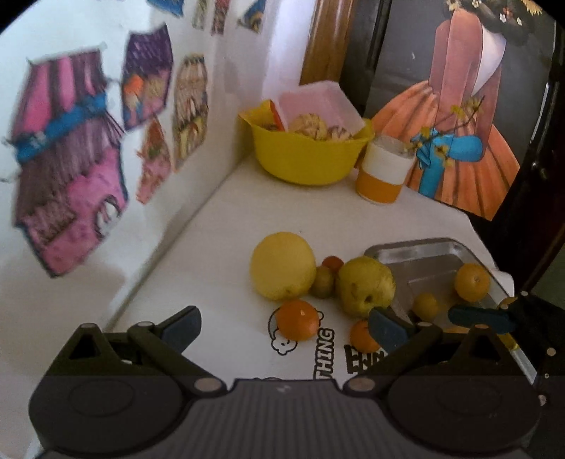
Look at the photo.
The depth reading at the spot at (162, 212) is 0.199 m.
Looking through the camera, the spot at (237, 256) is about 0.259 m away.
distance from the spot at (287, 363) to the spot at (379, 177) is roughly 0.318 m
